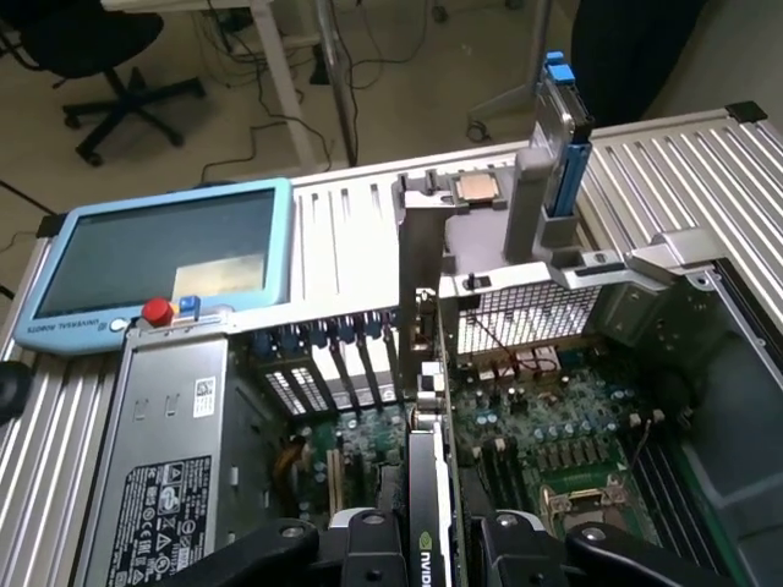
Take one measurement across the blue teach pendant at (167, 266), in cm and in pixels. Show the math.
Real size ~ 30.5 cm
Edges: (32, 288), (289, 248)
Size in pixels = sqrt((289 - 32)**2 + (288 - 248)**2) = 260 px
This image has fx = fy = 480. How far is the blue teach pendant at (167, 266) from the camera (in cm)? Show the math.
Distance from the camera = focal length * real size / size in pixels = 480 * 30.5 / 260 = 56.3 cm
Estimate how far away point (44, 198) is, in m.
2.031
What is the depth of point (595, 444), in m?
0.406
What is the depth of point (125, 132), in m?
2.270
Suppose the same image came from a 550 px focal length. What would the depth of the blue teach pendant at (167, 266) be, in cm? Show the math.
Distance from the camera = focal length * real size / size in pixels = 550 * 30.5 / 260 = 64.5 cm
